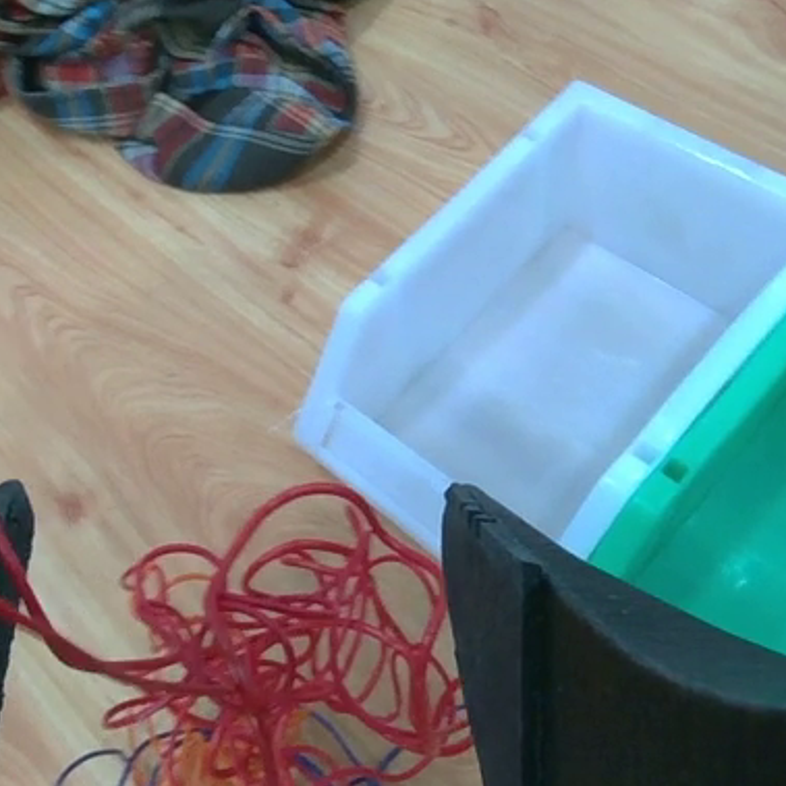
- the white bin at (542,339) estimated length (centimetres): 18.4
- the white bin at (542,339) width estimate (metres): 0.118
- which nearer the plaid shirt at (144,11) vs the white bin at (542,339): white bin
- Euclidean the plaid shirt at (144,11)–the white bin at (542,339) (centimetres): 26.5
